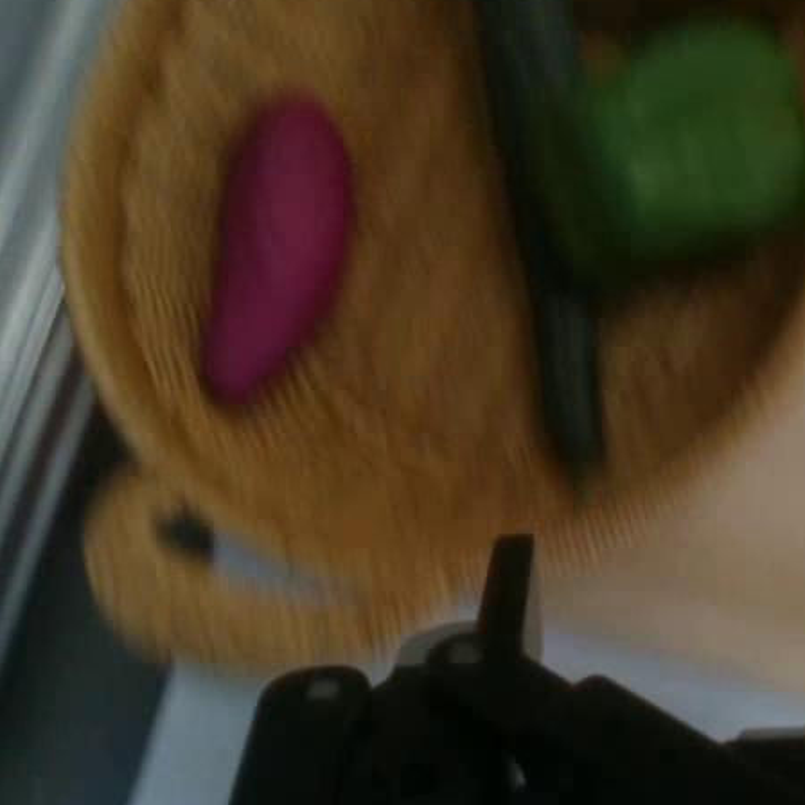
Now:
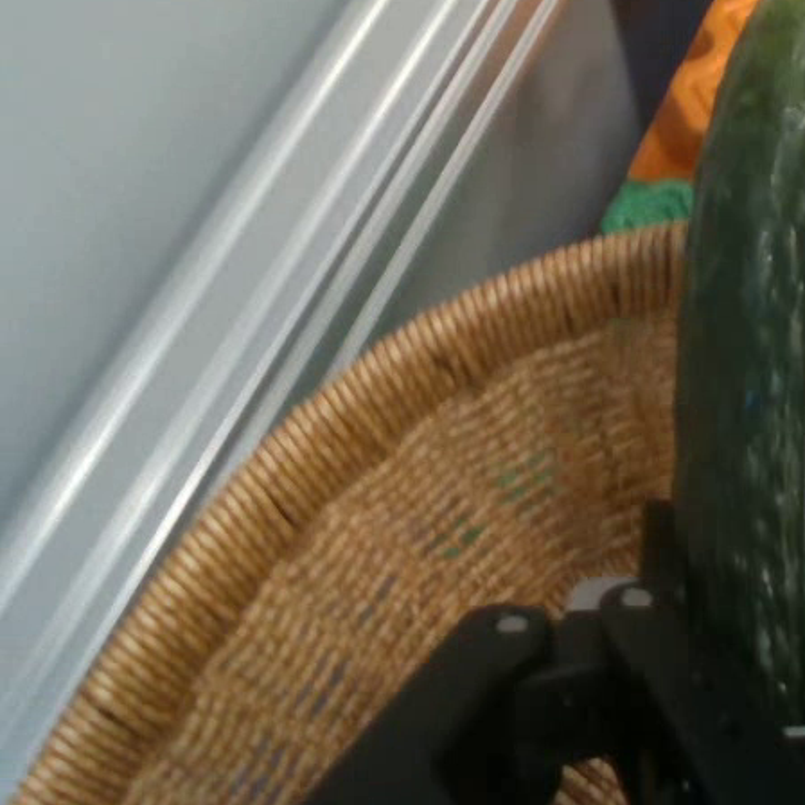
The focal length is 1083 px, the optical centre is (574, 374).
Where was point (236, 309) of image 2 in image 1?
out of view
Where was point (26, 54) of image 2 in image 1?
out of view
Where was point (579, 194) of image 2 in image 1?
out of view
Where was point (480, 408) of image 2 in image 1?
out of view
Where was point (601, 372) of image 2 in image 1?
out of view
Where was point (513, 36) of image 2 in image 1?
out of view
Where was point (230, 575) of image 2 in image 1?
out of view
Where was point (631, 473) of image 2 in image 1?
out of view
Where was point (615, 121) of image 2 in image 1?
out of view
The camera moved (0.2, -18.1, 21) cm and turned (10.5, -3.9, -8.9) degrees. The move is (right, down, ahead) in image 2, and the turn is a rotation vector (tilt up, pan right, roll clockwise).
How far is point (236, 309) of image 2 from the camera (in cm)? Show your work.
Match in image 1: out of view, so can't triangulate
Depth ~ 39.9 cm
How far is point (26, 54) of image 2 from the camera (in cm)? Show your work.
Match in image 1: out of view, so can't triangulate
Depth ~ 35.0 cm
